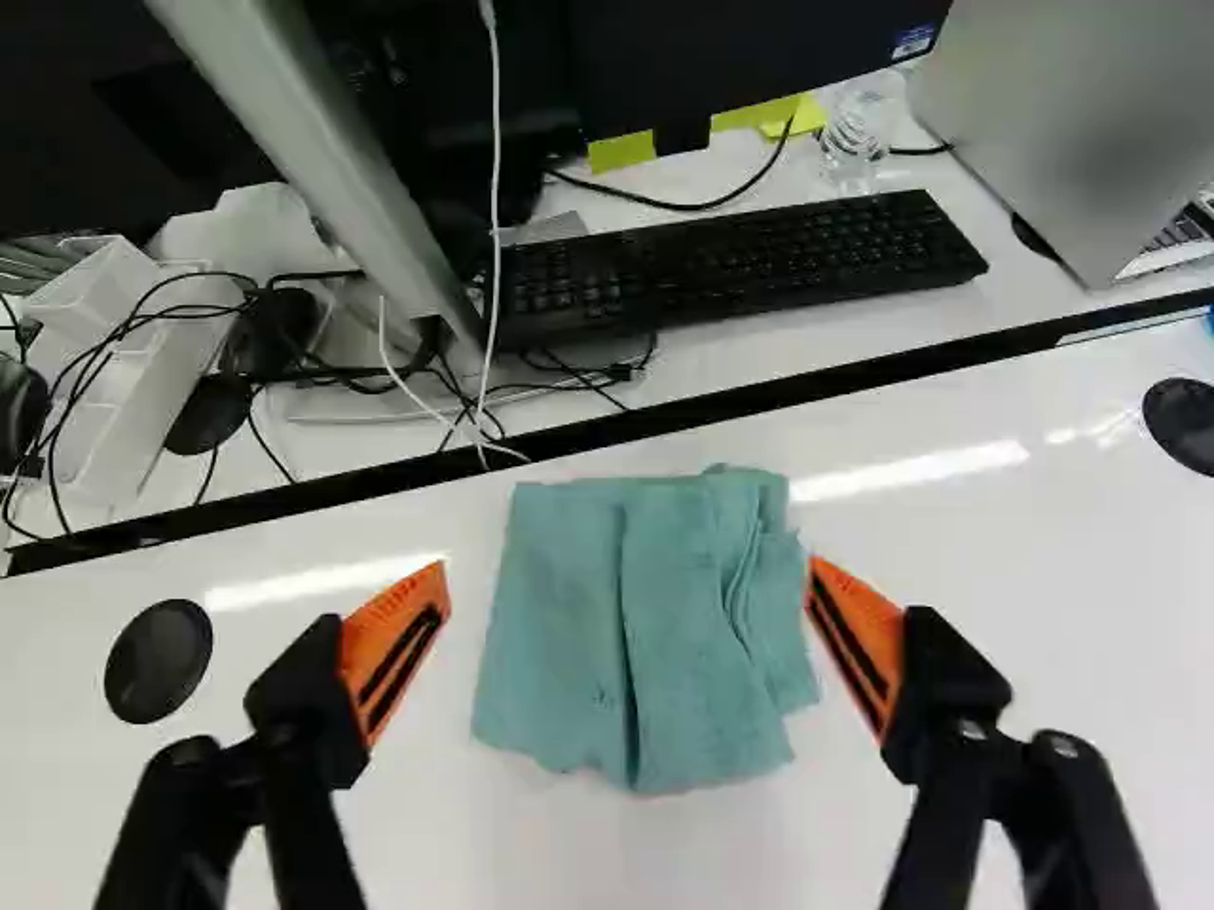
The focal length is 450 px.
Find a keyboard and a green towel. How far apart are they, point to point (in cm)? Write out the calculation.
Keyboard: pixel (733, 262), depth ~ 40.0 cm
Green towel: pixel (642, 628), depth ~ 29.0 cm
Gap in the image plane ~ 29.9 cm
Depth gap = 40.0 - 29.0 = 11.0 cm
Distance = sqrt(gap in the image plane**2 + depth gap**2) = sqrt(29.9**2 + 11.0**2) = 31.9 cm
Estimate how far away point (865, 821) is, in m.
0.259
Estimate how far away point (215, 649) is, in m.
0.334
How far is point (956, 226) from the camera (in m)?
0.407
